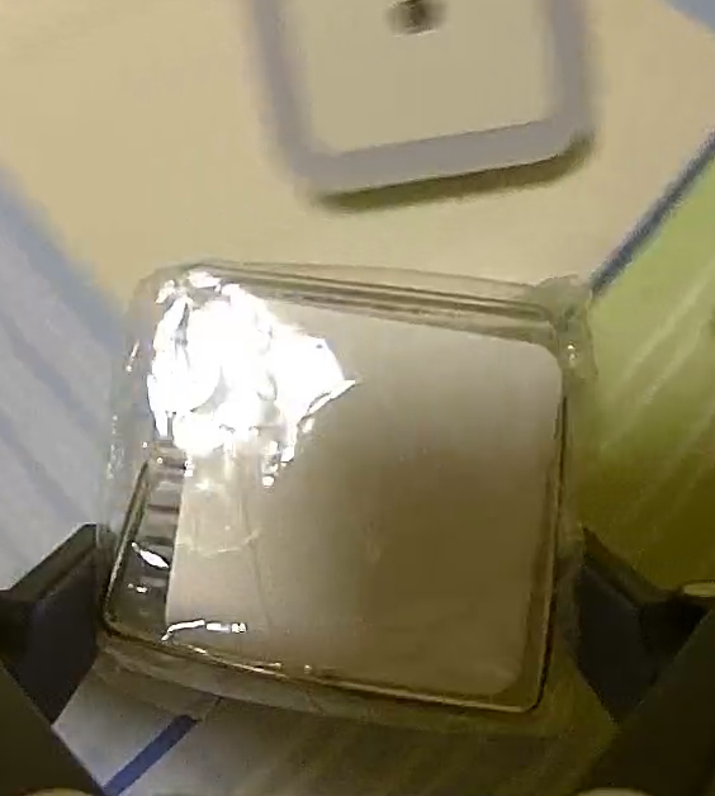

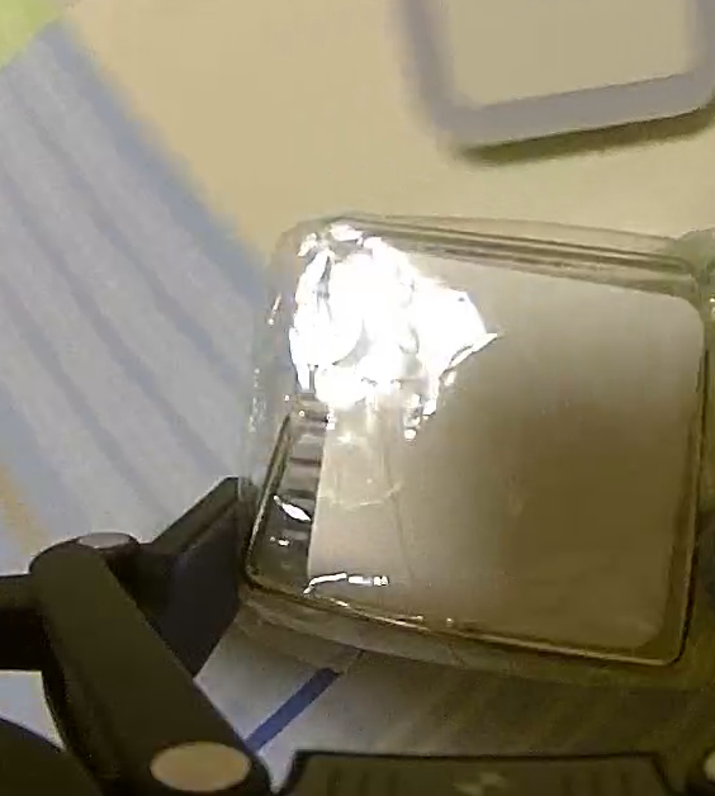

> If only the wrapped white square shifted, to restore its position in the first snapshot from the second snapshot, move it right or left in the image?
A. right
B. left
B.
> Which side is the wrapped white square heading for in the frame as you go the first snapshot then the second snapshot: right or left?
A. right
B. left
A.
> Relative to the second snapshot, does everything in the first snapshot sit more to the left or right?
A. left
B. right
A.
